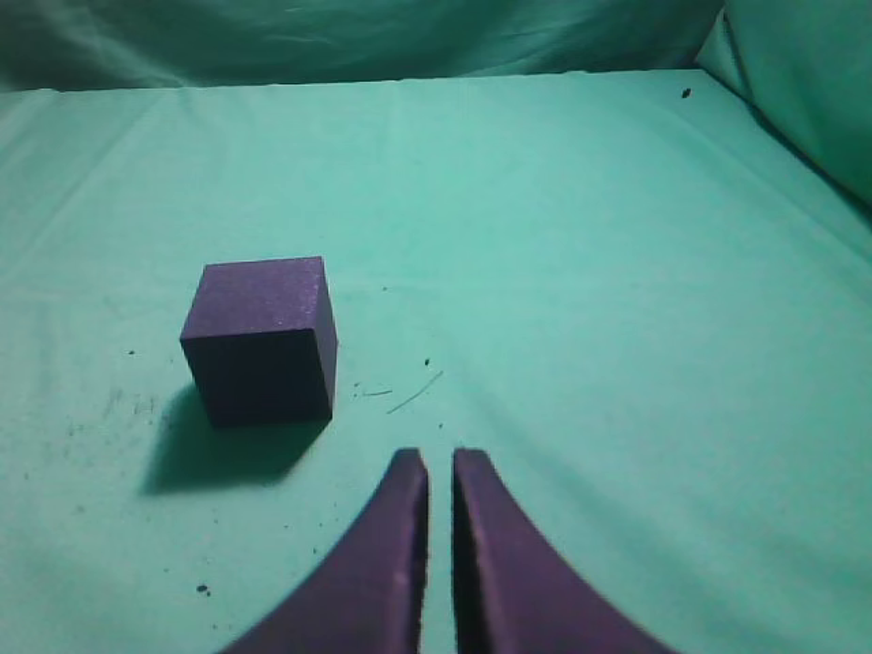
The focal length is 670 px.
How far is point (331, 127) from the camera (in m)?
0.585
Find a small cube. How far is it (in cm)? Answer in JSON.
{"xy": [259, 334], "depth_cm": 27.7}
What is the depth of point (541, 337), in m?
0.352
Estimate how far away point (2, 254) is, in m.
0.439
